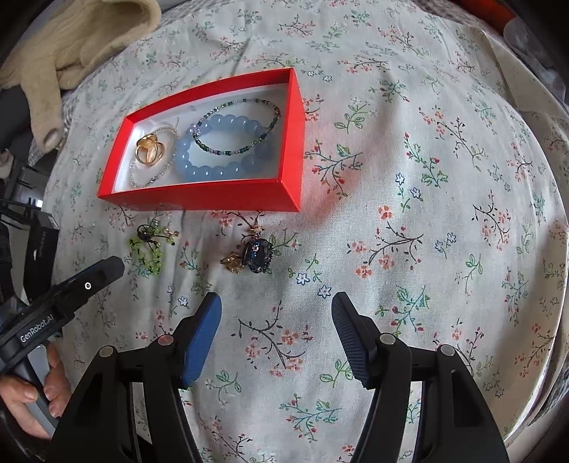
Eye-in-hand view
### What's the distance between the floral sheet at (427, 249) and the point at (203, 167)? (in m) Reply in plain English.
About 0.172 m apart.

### what is distance of the point at (392, 361) to the camera
(in m) Reply in plain English.
The depth is 0.061 m.

### Would the floral sheet at (427, 249) be more than 0.25 m from the camera in this shot? Answer yes or no.
no

### The point at (287, 206) closer than 0.1 m to the lens? Answer yes or no.
no

### Is the distance from the camera to the point at (335, 96) smaller than the distance from the camera to the point at (211, 153)? Answer yes or no.
no

### Where along the depth axis is the point at (122, 349), counting from the camera? (in m) Reply in plain English.
The point at (122, 349) sits about 0.173 m away.

### From where this photo was taken, how far away is the point at (266, 83)? (in m) Reply in plain English.
0.133 m, roughly.

### How far is the point at (211, 153) to the point at (122, 349)? (in m) Reply in plain English.
Straight line: 0.222 m.

